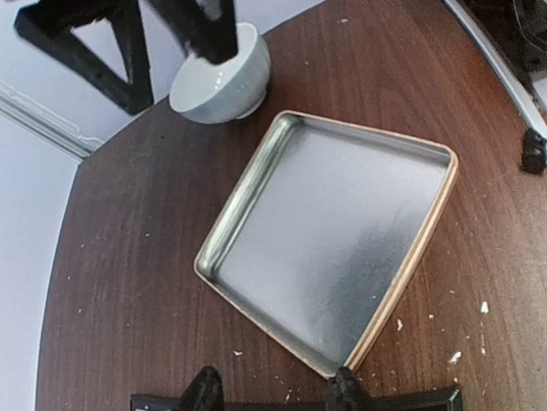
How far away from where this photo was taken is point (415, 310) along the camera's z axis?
19.0 cm

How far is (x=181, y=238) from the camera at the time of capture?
343 millimetres

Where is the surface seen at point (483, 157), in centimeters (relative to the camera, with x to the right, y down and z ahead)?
(14.2, -3.3, 20.1)

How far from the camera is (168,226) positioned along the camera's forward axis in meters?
0.366

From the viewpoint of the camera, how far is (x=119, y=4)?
142 millimetres

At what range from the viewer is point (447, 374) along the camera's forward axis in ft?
0.533

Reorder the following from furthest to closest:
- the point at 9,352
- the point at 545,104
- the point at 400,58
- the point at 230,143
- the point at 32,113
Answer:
the point at 32,113 → the point at 9,352 → the point at 230,143 → the point at 400,58 → the point at 545,104

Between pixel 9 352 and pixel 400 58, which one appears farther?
pixel 9 352

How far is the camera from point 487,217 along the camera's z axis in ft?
0.608

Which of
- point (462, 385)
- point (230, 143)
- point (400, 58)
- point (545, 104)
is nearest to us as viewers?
point (462, 385)

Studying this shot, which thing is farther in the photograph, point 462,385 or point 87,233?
point 87,233

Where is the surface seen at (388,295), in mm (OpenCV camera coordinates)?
(69, 53, 191)

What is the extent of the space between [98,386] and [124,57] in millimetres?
366

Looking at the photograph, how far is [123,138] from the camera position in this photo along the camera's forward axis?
21.54 inches

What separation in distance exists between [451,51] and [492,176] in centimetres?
12.5

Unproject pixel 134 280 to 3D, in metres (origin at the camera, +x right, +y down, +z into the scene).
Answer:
(-0.158, 0.085, 0.363)

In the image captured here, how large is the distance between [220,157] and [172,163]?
0.087 m

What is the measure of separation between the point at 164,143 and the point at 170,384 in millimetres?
307

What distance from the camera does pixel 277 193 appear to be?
0.292 m

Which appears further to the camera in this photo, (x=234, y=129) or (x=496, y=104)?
(x=234, y=129)

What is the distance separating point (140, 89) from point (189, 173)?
23.3cm

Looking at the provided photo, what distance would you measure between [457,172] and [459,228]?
38 millimetres

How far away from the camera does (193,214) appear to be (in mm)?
347
